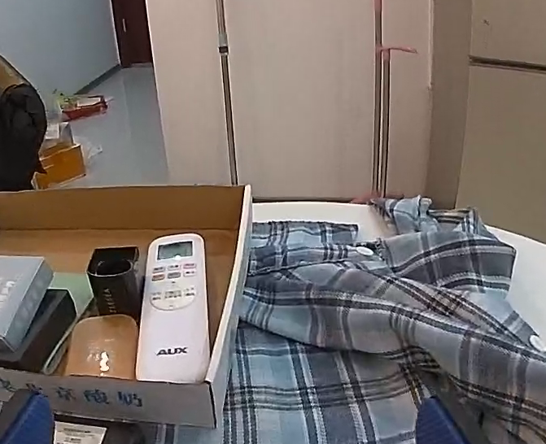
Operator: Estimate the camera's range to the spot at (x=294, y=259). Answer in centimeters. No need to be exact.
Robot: 35 cm, roughly.
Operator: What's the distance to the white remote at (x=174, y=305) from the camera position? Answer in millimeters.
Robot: 294 mm from the camera.
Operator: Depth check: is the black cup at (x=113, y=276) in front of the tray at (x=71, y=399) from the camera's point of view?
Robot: no
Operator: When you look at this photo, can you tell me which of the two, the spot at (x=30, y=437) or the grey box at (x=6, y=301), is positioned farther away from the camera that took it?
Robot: Looks like the grey box at (x=6, y=301).
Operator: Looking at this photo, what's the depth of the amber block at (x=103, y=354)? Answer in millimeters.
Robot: The amber block at (x=103, y=354) sits about 264 mm away.
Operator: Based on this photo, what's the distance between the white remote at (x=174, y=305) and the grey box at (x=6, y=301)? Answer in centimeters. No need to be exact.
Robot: Estimated: 10 cm.
